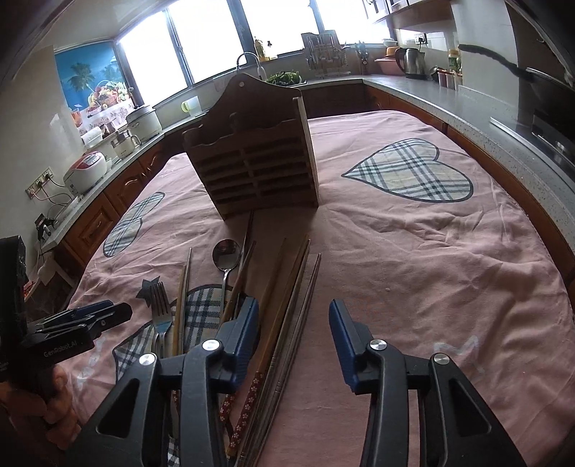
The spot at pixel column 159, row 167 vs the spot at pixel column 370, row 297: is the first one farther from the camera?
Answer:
yes
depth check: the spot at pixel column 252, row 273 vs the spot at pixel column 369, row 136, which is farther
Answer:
I think the spot at pixel column 369, row 136.
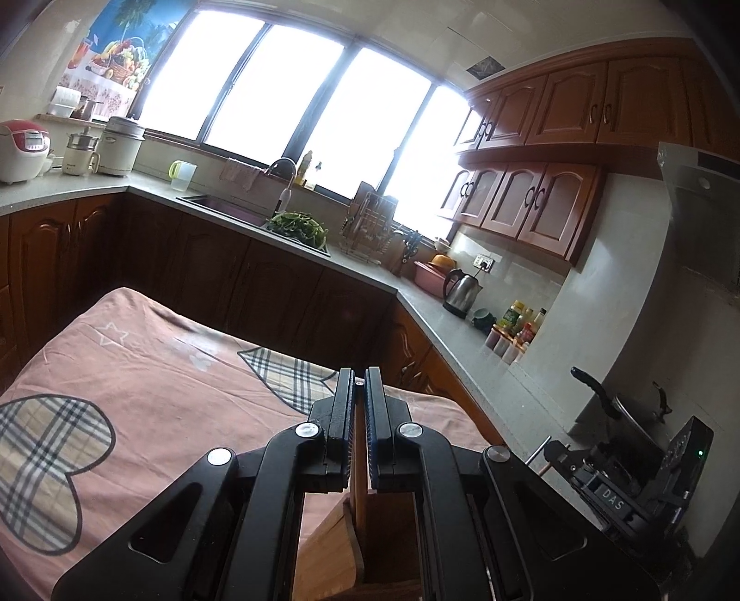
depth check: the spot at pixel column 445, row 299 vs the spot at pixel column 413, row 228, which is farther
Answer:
I think the spot at pixel column 413, row 228.
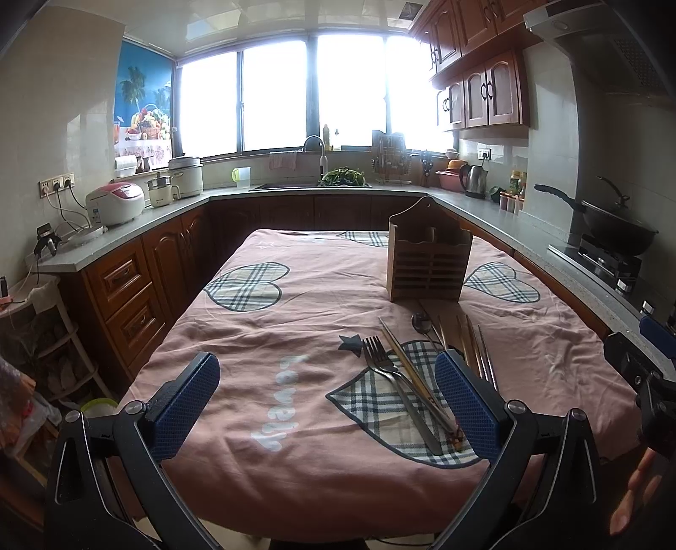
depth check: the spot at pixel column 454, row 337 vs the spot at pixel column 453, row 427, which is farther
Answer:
I think the spot at pixel column 454, row 337.
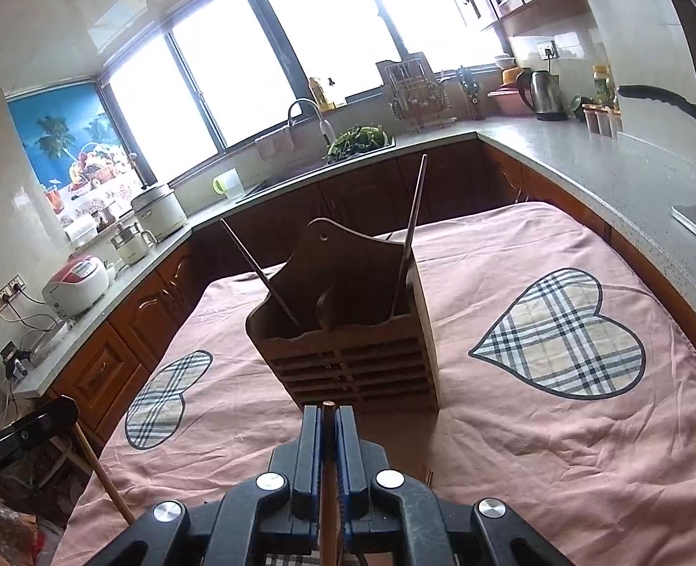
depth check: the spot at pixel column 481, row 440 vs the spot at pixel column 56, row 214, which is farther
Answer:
I think the spot at pixel column 56, row 214.
